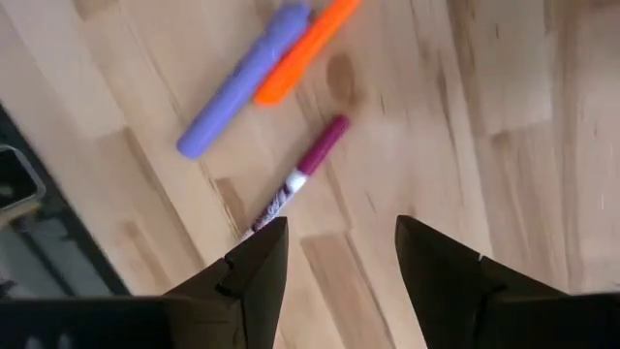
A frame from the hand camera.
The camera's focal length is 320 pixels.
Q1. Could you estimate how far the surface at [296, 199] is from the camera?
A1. 22.7 centimeters

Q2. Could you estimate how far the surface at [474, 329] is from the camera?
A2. 6.2 centimeters

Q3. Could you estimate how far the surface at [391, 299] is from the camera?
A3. 24.9 centimeters

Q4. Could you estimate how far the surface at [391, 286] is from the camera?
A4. 24.4 centimeters

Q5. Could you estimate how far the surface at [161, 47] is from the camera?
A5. 20.1 centimeters

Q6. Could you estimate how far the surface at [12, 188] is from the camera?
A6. 23.0 centimeters

